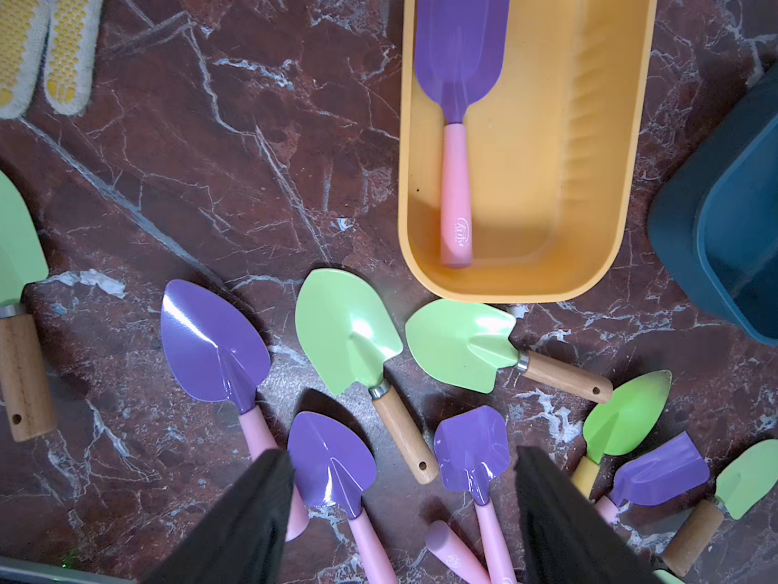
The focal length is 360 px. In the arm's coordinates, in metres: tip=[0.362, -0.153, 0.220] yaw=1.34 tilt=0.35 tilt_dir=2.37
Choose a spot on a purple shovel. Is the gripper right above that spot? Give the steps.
Purple shovel: pixel (460, 59)
Where the gripper would land: (355, 287)
Gap right in the image ≈ 0.080 m
Gap up in the image ≈ 0.162 m
Image right, in the arm's axes = (cos(yaw), sin(yaw)) = (cos(1.34), sin(1.34)) = (0.229, 0.973)
Image up, in the arm's axes = (-sin(yaw), cos(yaw)) = (-0.973, 0.229)
Move = gap right × image right + gap up × image up = 0.080 × (0.229, 0.973) + 0.162 × (-0.973, 0.229) = (-0.139, 0.115) m
Goal = tip + move = (0.362, -0.153) + (-0.139, 0.115) = (0.223, -0.038) m
Length of the move = √((-0.139)² + 0.115²) = 0.180 m
Lined up (within 0.02 m)? 0.180 ≥ 0.02, so no
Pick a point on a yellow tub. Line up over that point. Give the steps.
Yellow tub: pixel (605, 170)
Where the gripper would land: (355, 287)
Gap right in the image ≈ 0.187 m
Gap up in the image ≈ 0.085 m
Image right, in the arm's axes = (cos(yaw), sin(yaw)) = (cos(1.34), sin(1.34)) = (0.229, 0.973)
Image up, in the arm's axes = (-sin(yaw), cos(yaw)) = (-0.973, 0.229)
Move = gap right × image right + gap up × image up = 0.187 × (0.229, 0.973) + 0.085 × (-0.973, 0.229) = (-0.040, 0.201) m
Goal = tip + move = (0.362, -0.153) + (-0.040, 0.201) = (0.322, 0.048) m
Length of the move = √((-0.040)² + 0.201²) = 0.205 m
Lined up before the move (within 0.02 m)? 0.205 ≥ 0.02, so no
